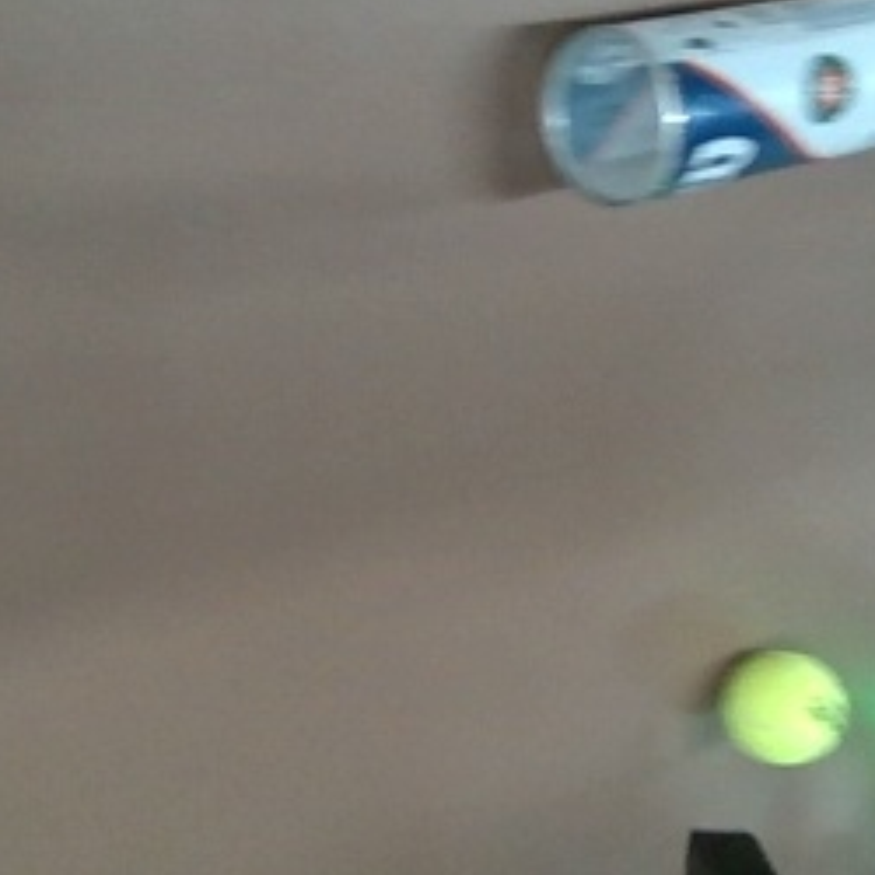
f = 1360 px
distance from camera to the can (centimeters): 54
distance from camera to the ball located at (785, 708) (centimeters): 79
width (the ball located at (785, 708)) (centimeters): 8
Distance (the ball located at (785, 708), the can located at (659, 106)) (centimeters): 41
